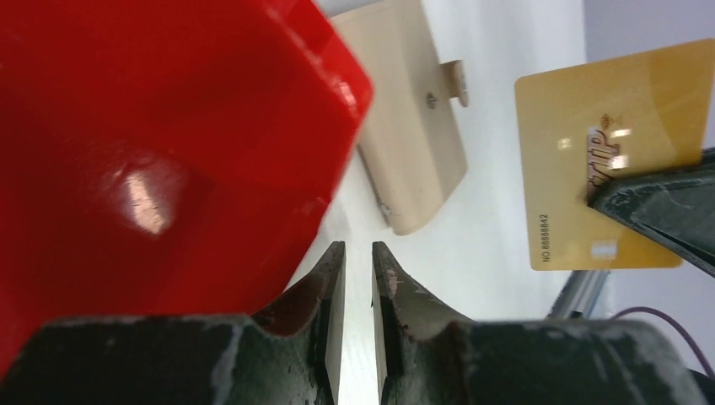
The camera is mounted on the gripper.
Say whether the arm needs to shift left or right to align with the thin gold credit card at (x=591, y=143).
Right

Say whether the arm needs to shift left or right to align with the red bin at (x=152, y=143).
Left

